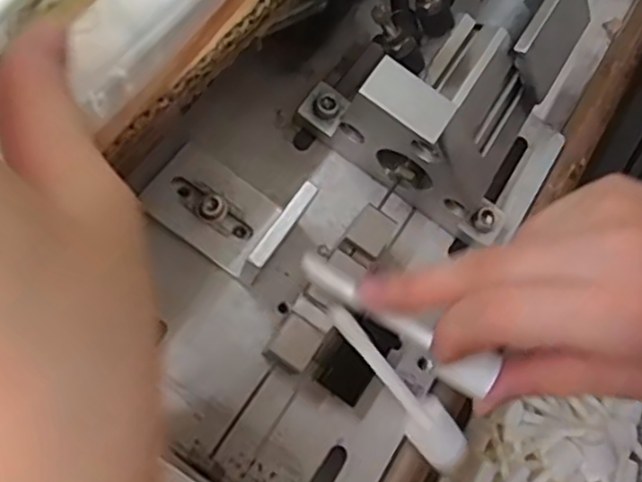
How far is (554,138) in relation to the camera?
13.21 inches

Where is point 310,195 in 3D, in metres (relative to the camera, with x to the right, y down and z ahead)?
(-0.003, -0.017, 0.245)

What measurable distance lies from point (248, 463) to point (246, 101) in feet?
0.50

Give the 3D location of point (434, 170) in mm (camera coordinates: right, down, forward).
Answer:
(47, -29, 268)

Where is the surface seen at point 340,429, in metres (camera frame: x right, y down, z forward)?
(0.010, 0.076, 0.293)

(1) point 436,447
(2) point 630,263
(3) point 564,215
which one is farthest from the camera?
(1) point 436,447

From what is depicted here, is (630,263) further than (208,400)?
No

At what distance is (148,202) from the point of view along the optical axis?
0.29m

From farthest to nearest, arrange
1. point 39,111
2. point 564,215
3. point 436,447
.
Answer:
point 436,447, point 564,215, point 39,111

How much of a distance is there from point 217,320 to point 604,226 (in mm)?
162

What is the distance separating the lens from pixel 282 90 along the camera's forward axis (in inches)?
12.40

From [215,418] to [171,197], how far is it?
0.09 metres

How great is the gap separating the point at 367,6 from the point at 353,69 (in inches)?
1.49

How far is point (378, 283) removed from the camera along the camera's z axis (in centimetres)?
24.3

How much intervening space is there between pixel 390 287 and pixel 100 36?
0.416ft

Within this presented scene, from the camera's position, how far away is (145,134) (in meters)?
0.21

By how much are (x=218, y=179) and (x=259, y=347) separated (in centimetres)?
7.3

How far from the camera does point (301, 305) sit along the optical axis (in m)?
0.27

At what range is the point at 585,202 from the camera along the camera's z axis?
222 millimetres

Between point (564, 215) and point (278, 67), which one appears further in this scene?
point (278, 67)

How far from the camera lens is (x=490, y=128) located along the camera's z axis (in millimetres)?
283

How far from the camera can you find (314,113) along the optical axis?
30.0cm

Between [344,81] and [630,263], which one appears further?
[344,81]
